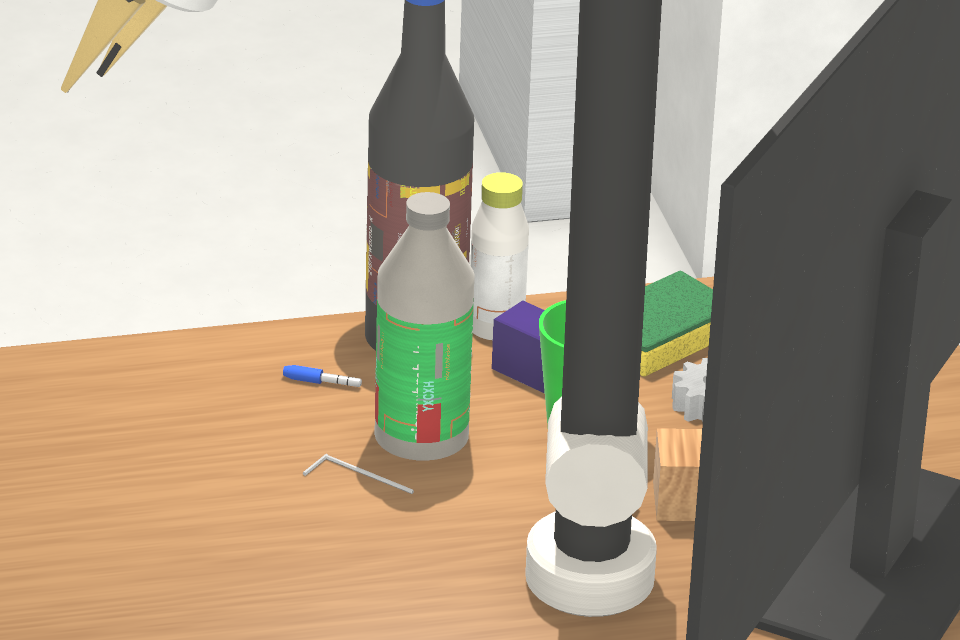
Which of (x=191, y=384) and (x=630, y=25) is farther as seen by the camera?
(x=191, y=384)

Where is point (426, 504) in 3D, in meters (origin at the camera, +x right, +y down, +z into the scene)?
(-0.037, 0.129, 2.571)

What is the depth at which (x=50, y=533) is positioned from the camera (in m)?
2.53

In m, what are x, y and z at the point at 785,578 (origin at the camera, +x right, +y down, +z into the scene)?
(0.196, 0.166, 2.371)

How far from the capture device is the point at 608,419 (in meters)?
2.40

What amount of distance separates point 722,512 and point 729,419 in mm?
68

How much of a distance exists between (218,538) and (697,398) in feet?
1.22

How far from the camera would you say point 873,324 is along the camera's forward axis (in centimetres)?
240.2

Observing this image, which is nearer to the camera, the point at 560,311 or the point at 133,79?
the point at 560,311

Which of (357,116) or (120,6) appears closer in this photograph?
(120,6)

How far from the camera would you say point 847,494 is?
2.46m

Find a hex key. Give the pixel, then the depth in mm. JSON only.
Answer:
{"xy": [357, 470], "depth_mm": 2599}

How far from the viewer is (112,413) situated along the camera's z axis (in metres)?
2.65

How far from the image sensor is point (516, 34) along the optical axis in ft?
14.08

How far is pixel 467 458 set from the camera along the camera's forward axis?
2620 mm

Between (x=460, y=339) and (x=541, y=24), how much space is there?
1.67m

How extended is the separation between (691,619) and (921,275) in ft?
0.99

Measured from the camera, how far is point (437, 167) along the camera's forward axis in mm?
2635
